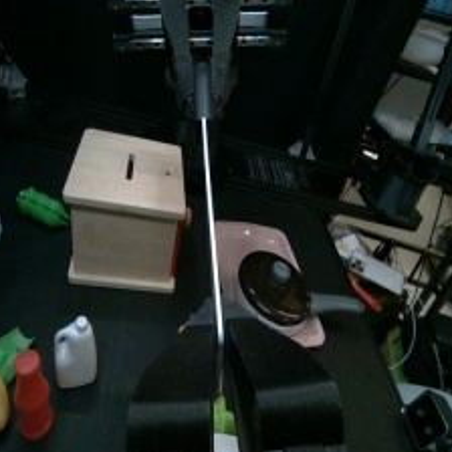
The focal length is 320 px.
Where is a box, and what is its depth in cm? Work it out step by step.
Pixel: (124, 196)
Endpoints: (70, 205), (184, 216)
Span in the image = √((184 − 70)² + (216 − 205)²) = 115 px
Real span ≈ 13.3 cm
Depth = focal length × real span / span in the image = 320 × 13.3 / 115 = 37.0 cm
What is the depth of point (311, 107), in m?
0.745
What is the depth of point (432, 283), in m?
1.331
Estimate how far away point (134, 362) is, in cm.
36.3
